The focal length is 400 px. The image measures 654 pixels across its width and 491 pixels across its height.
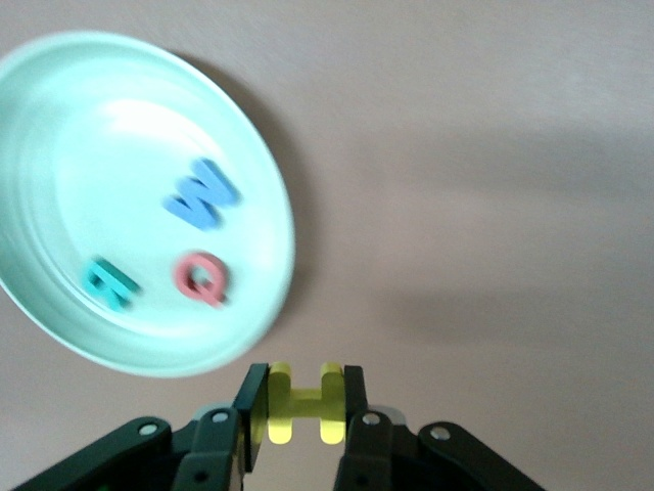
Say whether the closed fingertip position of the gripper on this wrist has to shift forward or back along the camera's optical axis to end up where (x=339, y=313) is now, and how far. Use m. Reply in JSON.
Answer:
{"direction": "forward", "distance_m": 0.094}

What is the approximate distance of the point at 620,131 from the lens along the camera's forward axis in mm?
203

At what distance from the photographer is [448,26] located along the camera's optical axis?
19.6 centimetres

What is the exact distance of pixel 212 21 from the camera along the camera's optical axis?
8.17 inches

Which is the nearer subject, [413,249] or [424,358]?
[413,249]

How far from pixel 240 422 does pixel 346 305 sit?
0.143 metres

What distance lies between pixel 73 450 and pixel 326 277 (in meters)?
0.281

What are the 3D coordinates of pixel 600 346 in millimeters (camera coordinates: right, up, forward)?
(169, -60, 246)

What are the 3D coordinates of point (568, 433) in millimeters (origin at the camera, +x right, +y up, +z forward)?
(165, -126, 271)

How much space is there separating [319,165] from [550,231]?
0.450 feet

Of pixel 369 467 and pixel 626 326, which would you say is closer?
pixel 369 467

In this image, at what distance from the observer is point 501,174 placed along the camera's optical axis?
0.217 metres

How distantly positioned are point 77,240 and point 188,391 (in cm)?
13.3

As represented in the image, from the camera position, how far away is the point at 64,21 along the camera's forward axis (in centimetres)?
21.7

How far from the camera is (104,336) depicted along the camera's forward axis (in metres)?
0.269

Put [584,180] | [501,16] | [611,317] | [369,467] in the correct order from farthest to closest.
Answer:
[611,317] > [584,180] > [501,16] > [369,467]

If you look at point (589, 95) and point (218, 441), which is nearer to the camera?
point (218, 441)

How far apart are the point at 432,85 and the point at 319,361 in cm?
18.6

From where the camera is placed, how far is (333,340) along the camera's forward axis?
0.266 meters

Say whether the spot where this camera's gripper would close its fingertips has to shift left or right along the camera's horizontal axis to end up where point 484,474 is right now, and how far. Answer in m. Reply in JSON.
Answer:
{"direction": "right", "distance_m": 0.047}

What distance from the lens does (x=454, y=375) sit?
26.5 centimetres

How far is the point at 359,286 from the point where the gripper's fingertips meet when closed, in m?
0.099

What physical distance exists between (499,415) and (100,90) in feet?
1.062

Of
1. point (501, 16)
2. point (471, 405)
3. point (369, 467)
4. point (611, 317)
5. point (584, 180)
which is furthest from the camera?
point (471, 405)

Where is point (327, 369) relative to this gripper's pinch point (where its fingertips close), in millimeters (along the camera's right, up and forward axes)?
(9, 16, -11)

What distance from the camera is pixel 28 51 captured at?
0.197m

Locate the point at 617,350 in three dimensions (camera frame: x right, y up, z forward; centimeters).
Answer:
(18.0, -6.3, 24.6)
